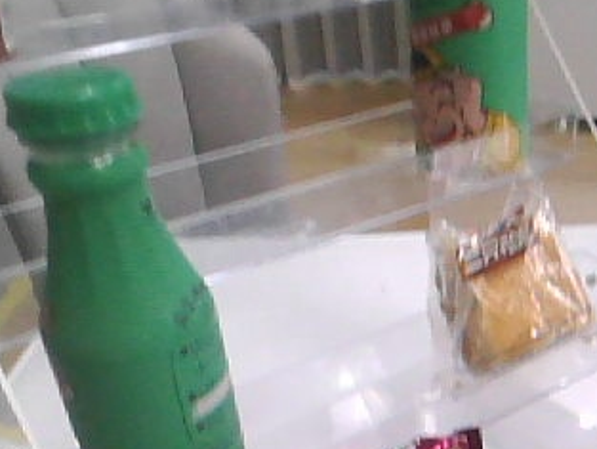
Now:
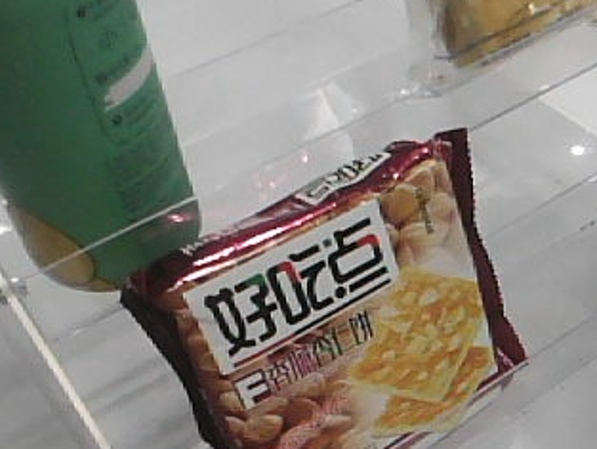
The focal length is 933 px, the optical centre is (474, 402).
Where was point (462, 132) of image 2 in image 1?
[477, 431]
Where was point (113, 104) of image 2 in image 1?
[199, 415]
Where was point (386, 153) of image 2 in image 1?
[413, 447]
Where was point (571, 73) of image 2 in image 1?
[567, 377]
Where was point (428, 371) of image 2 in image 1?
out of view
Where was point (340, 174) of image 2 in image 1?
out of view
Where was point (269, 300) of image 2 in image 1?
out of view
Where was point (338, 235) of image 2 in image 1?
out of view
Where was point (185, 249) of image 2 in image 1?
out of view
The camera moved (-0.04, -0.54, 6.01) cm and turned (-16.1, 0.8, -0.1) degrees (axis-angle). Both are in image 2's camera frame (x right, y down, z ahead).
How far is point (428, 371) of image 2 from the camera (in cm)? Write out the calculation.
Match in image 1: out of view, so can't triangulate
Depth ≈ 39.8 cm
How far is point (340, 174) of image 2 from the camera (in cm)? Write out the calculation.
Match in image 1: out of view, so can't triangulate
Depth ≈ 36.3 cm
